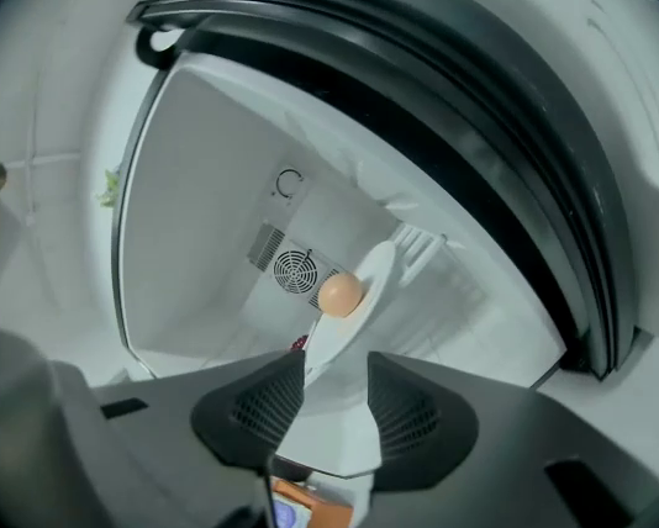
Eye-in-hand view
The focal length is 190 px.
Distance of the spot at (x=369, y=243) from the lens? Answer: 29.9cm.
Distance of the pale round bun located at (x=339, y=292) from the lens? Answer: 17.2cm.
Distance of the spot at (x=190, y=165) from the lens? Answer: 15.1cm.
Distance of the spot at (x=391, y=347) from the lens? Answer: 34.8cm.
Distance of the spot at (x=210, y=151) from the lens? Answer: 16.0cm.
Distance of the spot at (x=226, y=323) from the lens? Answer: 35.1cm.
